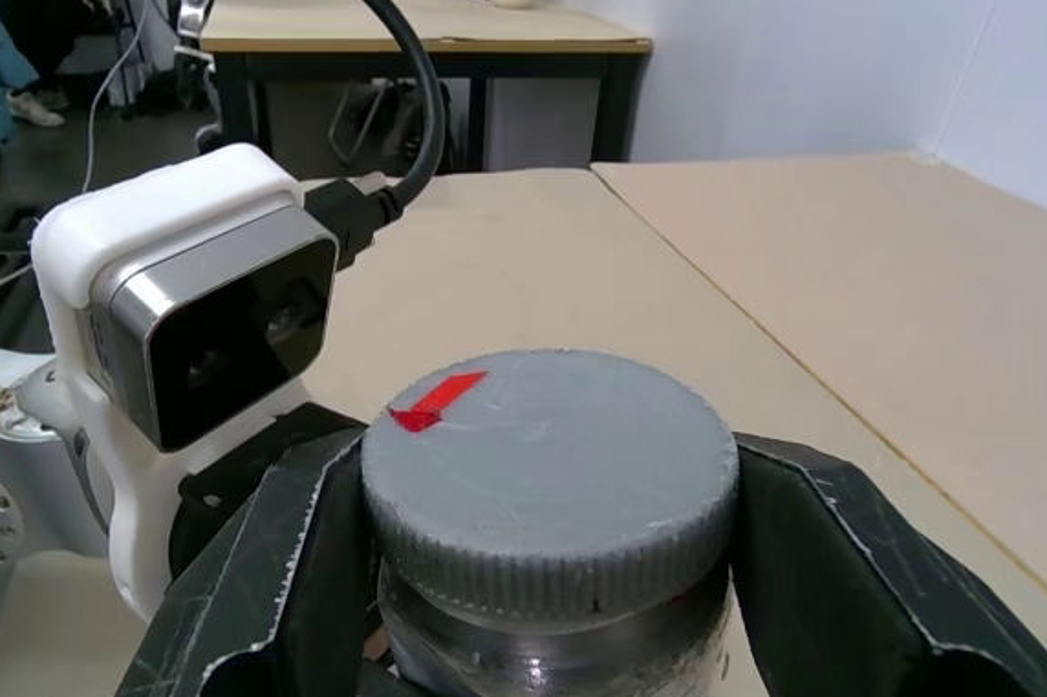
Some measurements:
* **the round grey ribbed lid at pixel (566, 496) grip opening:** 0.04 m
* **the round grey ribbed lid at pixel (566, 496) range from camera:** 0.08 m
